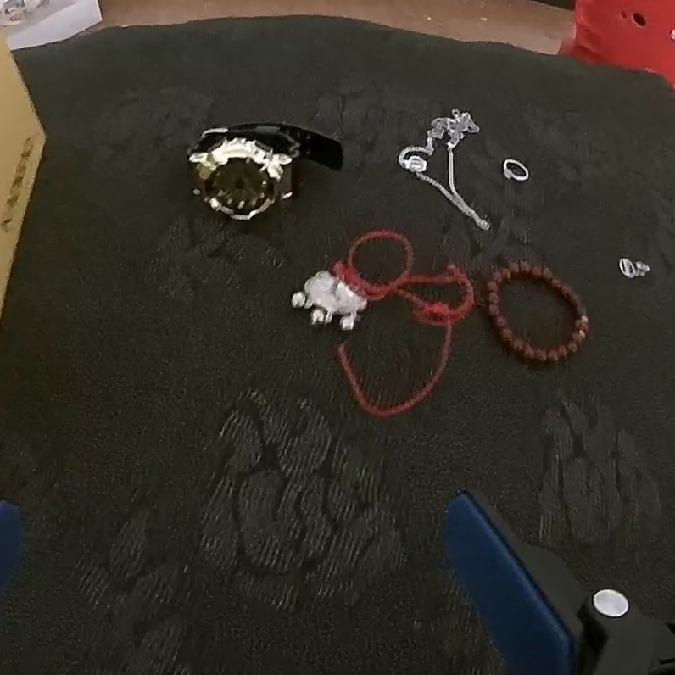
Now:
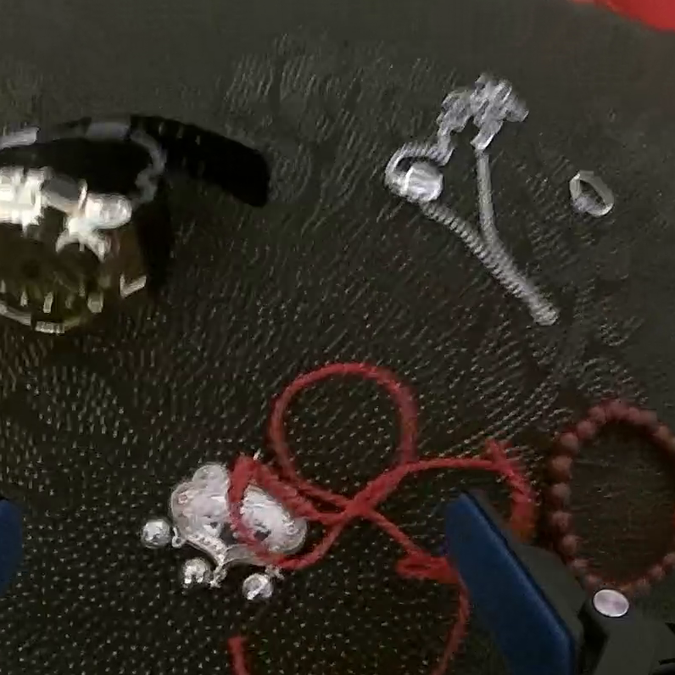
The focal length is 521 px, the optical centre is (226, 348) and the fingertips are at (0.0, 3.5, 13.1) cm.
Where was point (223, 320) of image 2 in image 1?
[323, 216]
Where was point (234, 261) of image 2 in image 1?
[326, 192]
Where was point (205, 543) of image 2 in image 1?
[322, 303]
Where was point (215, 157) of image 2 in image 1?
[316, 146]
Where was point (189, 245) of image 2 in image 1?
[304, 187]
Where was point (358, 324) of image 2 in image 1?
[386, 221]
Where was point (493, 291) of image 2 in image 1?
[454, 212]
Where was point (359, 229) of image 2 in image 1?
[385, 182]
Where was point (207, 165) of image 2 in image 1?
[311, 151]
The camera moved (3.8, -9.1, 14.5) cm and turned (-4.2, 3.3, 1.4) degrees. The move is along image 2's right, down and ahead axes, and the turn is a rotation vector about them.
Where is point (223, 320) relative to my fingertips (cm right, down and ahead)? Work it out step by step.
Same point in image 1: (323, 216)
Lens distortion: small
With the camera's turn undone = (323, 216) rotated by (4.2, -3.3, -1.4) degrees = (290, 174)
Shift in y = 174 - 320 = -146 px
Pixels from centre = 174 - 348 = -174 px
Depth = (focal length × move down - pixels from centre × move ahead) / shift = (521 × (-9.1) - (-174) × 14.5) / (-146) = (-4741.1 - (-2523)) / (-146) = -2218.1 / (-146) = 15.2 cm
Right of the camera = (x - centre x) × depth / focal length = (223 - 226) × 15.2 / 521 = -0.1 cm
Down from the camera = (y - centre y) × depth / focal length = (320 - 348) × 15.2 / 521 = -0.8 cm
Offset = (right, down, depth) - fingertips = (-0.1, -0.8, 15.2) - (0.0, 3.5, 13.1) = (-0.1, -4.3, 2.1) cm
If I closed now, would that point be between the fingertips? no
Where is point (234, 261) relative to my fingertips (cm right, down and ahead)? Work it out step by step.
Same point in image 1: (326, 192)
Lens distortion: too large to triangulate
Depth by eye ≈ 14.9 cm
Right of the camera = (x - centre x) × depth / focal length = (234 - 226) × 14.9 / 521 = 0.2 cm
Down from the camera = (y - centre y) × depth / focal length = (261 - 348) × 14.9 / 521 = -2.5 cm
Offset = (right, down, depth) - fingertips = (0.2, -2.5, 14.9) - (0.0, 3.5, 13.1) = (0.2, -6.0, 1.8) cm
If I closed now, would that point be between the fingertips? no
